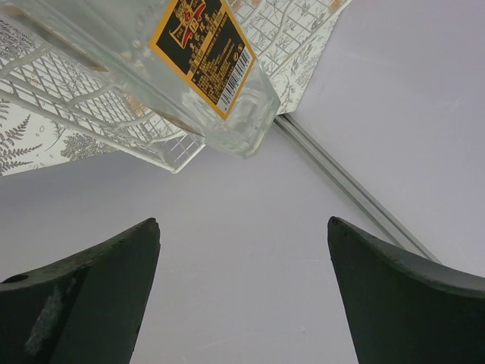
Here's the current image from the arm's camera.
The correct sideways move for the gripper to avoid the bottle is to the right.
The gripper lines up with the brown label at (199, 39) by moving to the left.
